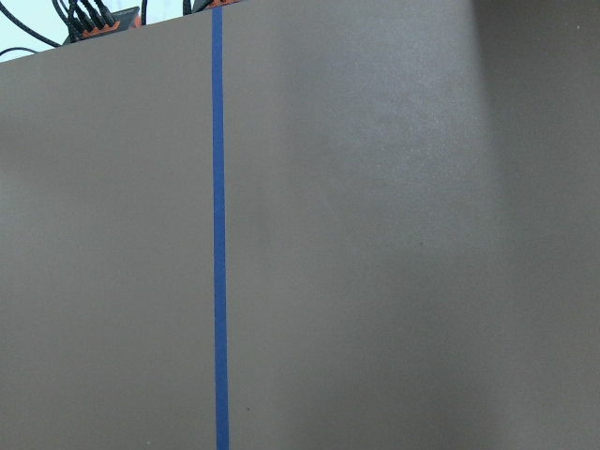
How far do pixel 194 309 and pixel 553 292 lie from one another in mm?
259

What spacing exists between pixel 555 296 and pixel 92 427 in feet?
1.178

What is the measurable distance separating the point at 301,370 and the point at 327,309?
0.048 m

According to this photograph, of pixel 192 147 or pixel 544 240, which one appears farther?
pixel 192 147

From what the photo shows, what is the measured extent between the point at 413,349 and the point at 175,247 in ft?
0.666

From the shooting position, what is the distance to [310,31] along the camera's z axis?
370 millimetres

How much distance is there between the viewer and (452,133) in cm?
32.2

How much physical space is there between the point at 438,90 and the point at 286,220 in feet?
0.505

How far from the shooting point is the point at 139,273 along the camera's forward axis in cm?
36.3

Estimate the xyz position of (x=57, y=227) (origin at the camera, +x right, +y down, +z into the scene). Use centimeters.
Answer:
(-22.1, 0.4, 39.3)

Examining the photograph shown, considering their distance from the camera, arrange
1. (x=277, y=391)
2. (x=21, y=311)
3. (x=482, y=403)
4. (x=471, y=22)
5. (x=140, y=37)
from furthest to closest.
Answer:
(x=140, y=37), (x=21, y=311), (x=471, y=22), (x=277, y=391), (x=482, y=403)

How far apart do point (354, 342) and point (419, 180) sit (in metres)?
0.128

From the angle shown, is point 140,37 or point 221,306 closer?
point 221,306

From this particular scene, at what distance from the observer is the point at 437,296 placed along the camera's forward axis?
0.991ft

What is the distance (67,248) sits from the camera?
0.386 m

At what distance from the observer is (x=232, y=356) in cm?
32.9

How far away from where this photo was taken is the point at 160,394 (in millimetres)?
337

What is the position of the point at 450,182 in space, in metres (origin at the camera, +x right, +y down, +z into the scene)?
(0.110, -0.030, 0.316)

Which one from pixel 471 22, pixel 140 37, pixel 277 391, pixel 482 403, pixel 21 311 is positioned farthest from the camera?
pixel 140 37

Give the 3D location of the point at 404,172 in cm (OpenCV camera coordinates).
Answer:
(7.8, -3.9, 32.5)

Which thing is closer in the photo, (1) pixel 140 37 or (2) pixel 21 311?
(2) pixel 21 311

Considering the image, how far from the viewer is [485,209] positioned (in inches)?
12.04

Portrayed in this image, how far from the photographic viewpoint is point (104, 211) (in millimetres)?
384
